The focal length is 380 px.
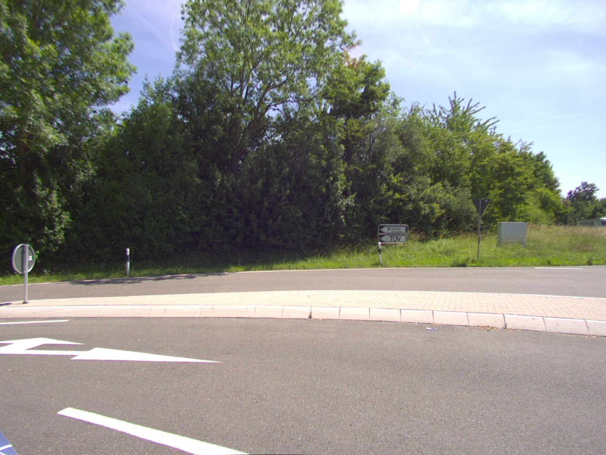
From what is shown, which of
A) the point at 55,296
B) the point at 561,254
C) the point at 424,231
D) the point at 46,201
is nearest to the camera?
the point at 55,296

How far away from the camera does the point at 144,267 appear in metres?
16.4

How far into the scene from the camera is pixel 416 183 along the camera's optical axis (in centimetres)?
2196

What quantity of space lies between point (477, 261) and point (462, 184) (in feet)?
30.3

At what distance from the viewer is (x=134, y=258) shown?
1659 cm

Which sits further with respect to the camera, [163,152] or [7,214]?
[163,152]

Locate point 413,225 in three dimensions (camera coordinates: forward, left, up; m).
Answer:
(21.52, -6.08, 0.13)

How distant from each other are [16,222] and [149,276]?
642 cm

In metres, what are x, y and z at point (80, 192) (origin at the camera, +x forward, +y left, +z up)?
(15.87, 9.78, 1.50)

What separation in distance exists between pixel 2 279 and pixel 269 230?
430 inches

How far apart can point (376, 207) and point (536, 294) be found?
1238cm

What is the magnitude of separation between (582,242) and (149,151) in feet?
74.9

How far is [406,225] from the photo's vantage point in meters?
19.8

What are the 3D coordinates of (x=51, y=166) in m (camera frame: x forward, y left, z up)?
(15.92, 11.14, 2.63)

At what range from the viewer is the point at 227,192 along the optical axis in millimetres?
17823

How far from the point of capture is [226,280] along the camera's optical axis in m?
12.3

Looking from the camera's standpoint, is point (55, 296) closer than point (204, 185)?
Yes

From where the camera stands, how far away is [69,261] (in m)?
15.4

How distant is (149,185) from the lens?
55.3ft

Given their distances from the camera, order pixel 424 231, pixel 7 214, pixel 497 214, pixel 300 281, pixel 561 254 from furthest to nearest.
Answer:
pixel 497 214
pixel 424 231
pixel 561 254
pixel 7 214
pixel 300 281

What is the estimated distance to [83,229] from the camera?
51.1 feet

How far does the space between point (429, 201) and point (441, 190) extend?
5.34 feet

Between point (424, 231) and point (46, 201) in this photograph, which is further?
point (424, 231)
